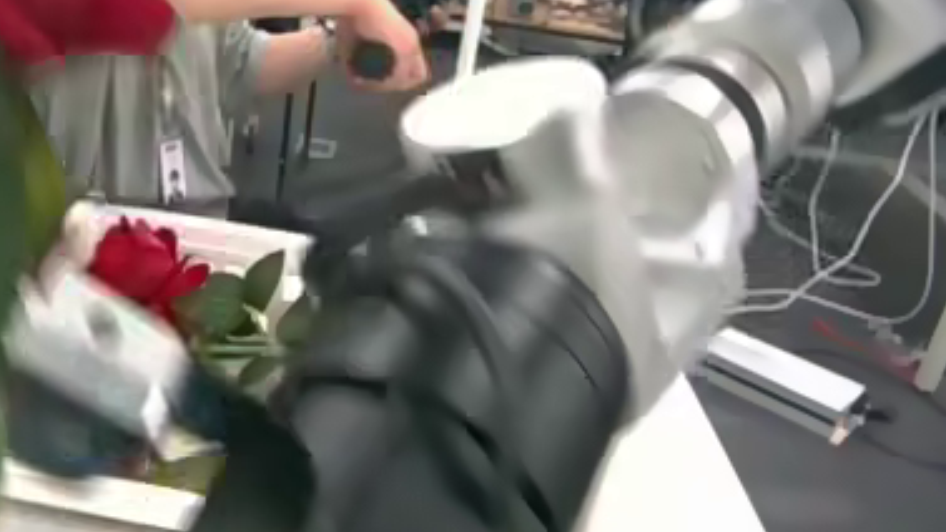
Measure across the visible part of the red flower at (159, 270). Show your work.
Actual span ≈ 7.5 cm
Edge pixels: (104, 238), (193, 290)
Apparent span = √((193 − 104)² + (290 − 238)²) = 103 px
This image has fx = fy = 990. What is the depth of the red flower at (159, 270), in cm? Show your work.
Distance = focal length × actual span / apparent span = 990 × 7.5 / 103 = 72.1 cm
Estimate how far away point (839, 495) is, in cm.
204.7
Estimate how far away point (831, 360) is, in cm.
258.8
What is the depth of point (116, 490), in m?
0.60
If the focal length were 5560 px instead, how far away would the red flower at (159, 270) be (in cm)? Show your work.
Distance = focal length × actual span / apparent span = 5560 × 7.5 / 103 = 404.9 cm
